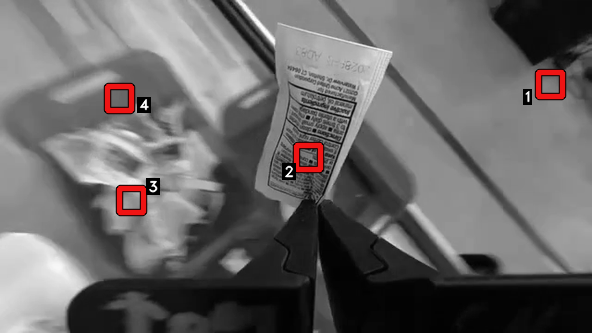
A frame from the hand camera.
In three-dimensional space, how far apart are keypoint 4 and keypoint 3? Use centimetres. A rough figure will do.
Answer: 10
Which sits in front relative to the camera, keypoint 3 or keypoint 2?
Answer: keypoint 2
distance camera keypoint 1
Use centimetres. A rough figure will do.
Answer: 216
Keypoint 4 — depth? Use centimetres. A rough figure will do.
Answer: 30
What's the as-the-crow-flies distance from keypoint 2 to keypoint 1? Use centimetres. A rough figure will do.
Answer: 282
